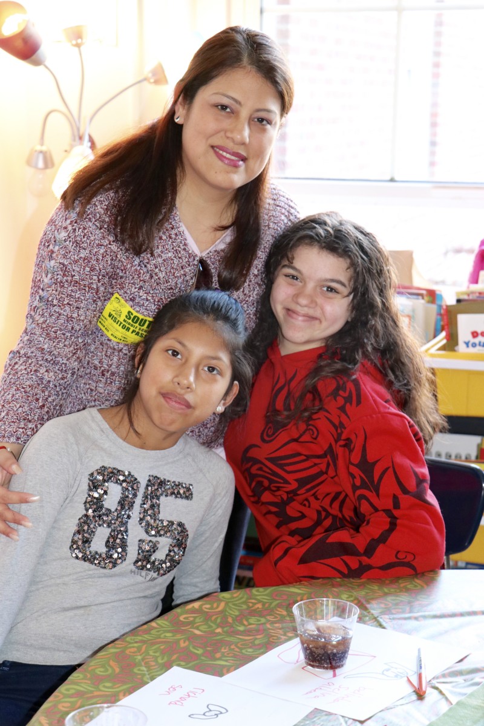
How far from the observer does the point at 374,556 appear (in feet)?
4.12

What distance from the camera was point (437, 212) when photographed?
3412 mm

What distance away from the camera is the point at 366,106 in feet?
11.4

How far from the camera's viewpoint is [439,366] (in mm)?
2387

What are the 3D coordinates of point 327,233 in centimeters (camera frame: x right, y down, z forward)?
(17, -26, 155)

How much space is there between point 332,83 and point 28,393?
2584mm

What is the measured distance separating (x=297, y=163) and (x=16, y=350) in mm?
2446

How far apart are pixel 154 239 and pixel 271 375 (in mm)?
359

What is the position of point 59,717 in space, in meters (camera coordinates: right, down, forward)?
(-0.19, 0.36, 0.80)

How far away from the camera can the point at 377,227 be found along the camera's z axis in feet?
11.5

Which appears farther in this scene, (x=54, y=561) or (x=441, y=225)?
(x=441, y=225)

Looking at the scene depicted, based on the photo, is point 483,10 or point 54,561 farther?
point 483,10

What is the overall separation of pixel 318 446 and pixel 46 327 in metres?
0.56

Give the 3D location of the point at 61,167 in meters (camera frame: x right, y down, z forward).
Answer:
(-0.67, -0.72, 2.87)

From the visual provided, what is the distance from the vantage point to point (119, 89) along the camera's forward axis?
340 cm

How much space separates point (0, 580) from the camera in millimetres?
1204

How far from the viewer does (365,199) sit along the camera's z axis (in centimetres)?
349

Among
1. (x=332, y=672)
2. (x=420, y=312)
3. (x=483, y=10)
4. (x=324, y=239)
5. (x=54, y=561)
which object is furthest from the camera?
(x=483, y=10)

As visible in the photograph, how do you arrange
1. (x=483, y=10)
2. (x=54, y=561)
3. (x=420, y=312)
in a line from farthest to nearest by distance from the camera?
(x=483, y=10) → (x=420, y=312) → (x=54, y=561)

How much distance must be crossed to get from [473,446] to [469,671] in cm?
158

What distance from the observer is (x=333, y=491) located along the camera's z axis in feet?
4.76

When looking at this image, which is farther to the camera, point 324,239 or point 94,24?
point 94,24

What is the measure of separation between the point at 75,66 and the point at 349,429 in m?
2.47
